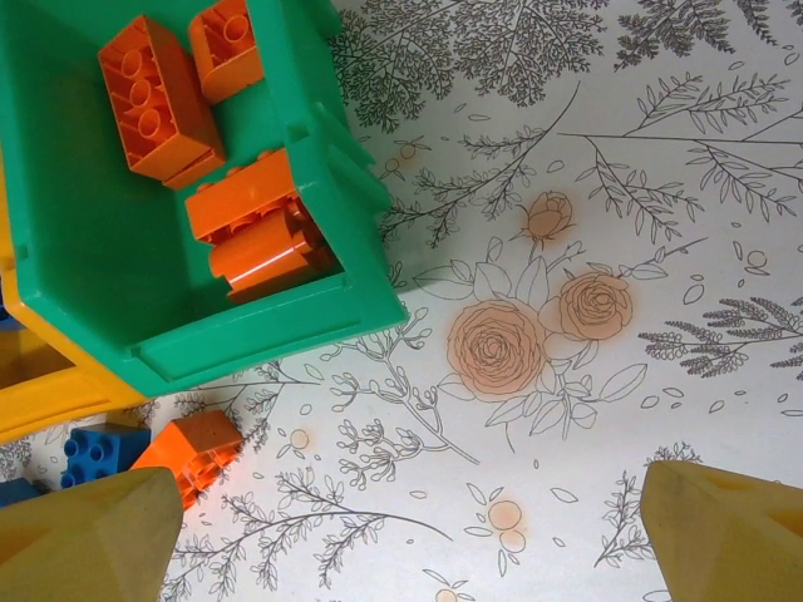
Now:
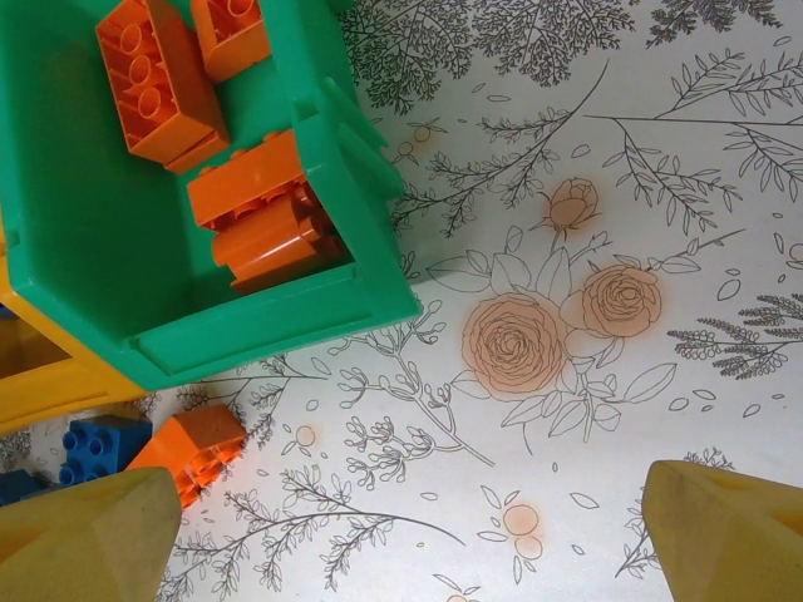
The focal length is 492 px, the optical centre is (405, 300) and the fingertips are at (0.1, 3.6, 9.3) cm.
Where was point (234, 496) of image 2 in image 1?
[230, 499]
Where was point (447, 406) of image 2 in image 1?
[434, 408]
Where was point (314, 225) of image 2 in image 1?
[306, 238]
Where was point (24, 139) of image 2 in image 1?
[31, 159]
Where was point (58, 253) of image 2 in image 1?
[63, 266]
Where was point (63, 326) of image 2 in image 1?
[68, 336]
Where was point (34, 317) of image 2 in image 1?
[41, 328]
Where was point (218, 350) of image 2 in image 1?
[216, 357]
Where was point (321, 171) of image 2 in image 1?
[312, 188]
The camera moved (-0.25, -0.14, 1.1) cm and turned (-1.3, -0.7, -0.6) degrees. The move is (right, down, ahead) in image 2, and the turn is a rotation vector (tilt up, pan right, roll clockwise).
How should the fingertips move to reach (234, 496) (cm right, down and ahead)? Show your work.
Same point in image 1: (230, 499)
Lens distortion: small
With the camera's turn undone = (230, 499) rotated by (1.3, 0.7, 0.6) degrees = (236, 484)
Parallax in y = 484 - 496 = -12 px
Pixels from centre = 484 - 300 = 184 px
Depth = (focal length * move down - pixels from centre * move ahead) / parallax = (492 * (-0.14) - 184 * 1.1) / (-12) = (-68.88 - 202.4) / (-12) = -271.28 / (-12) = 22.6 cm
Right of the camera = (x - centre x) * depth / focal length = (234 - 405) * 22.6 / 492 = -7.9 cm
Down from the camera = (y - centre y) * depth / focal length = (496 - 300) * 22.6 / 492 = 9.0 cm
Offset = (right, down, depth) - fingertips = (-7.9, 9.0, 22.6) - (0.1, 3.6, 9.3) = (-8.0, 5.4, 13.3) cm
Between the fingers? no
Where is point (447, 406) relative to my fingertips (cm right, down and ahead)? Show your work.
Same point in image 1: (434, 408)
Lens distortion: small
With the camera's turn undone = (434, 408) rotated by (1.3, 0.7, 0.6) degrees = (439, 397)
Parallax in y = 397 - 406 = -9 px, too small to triangulate
Depth by eye: about 19.3 cm
Right of the camera = (x - centre x) * depth / focal length = (447 - 405) * 19.3 / 492 = 1.6 cm
Down from the camera = (y - centre y) * depth / focal length = (406 - 300) * 19.3 / 492 = 4.2 cm
Offset = (right, down, depth) - fingertips = (1.6, 4.2, 19.3) - (0.1, 3.6, 9.3) = (1.5, 0.6, 10.0) cm
Between the fingers? no
